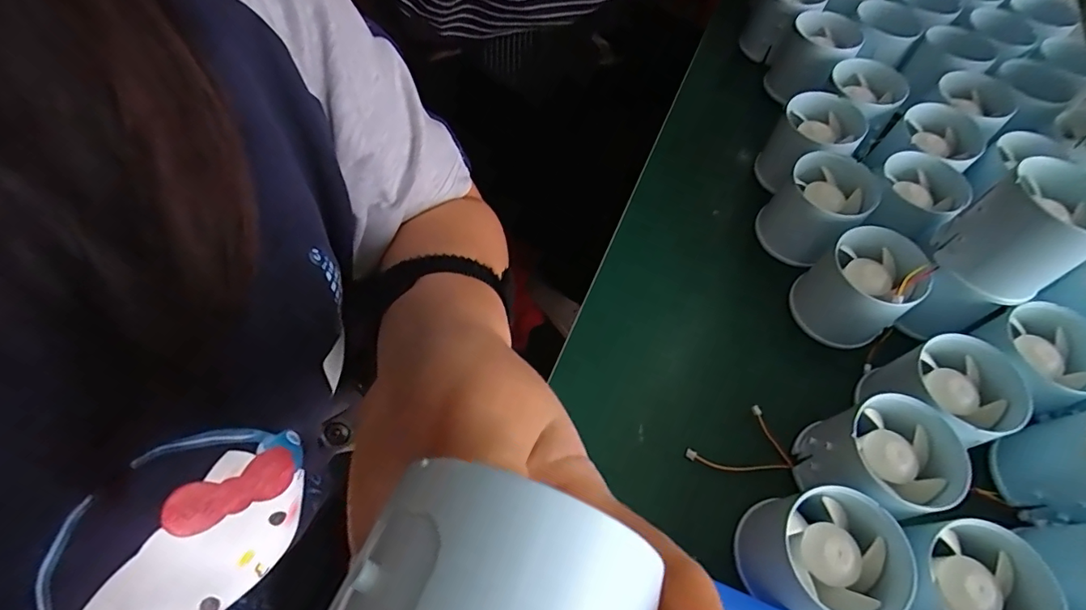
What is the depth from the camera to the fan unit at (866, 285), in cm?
29.6
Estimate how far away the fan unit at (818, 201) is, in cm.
32.8
